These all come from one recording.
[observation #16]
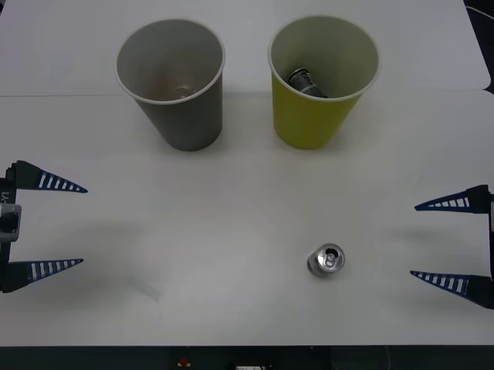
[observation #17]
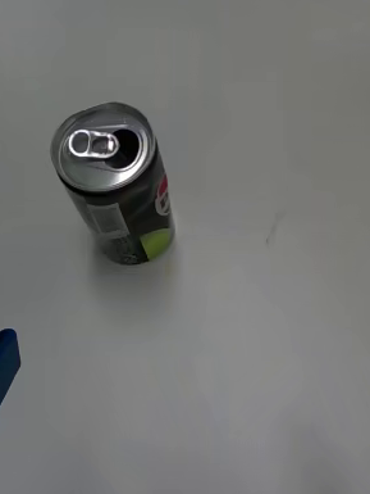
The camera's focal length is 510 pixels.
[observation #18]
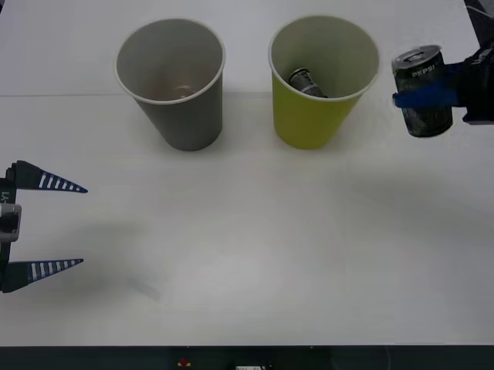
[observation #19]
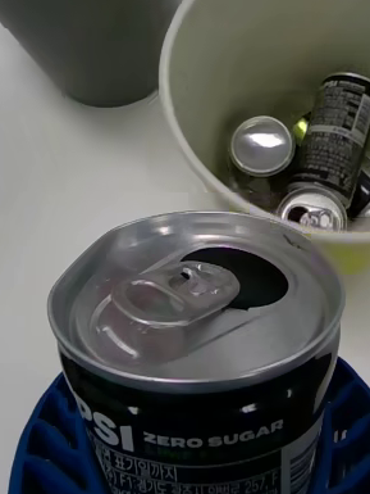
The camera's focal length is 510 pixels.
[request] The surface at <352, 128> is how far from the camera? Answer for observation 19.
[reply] The depth is 384 millimetres.
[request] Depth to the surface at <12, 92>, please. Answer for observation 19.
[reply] Looks like 567 millimetres.
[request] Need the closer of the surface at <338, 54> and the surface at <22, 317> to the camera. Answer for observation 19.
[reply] The surface at <338, 54> sits closer.
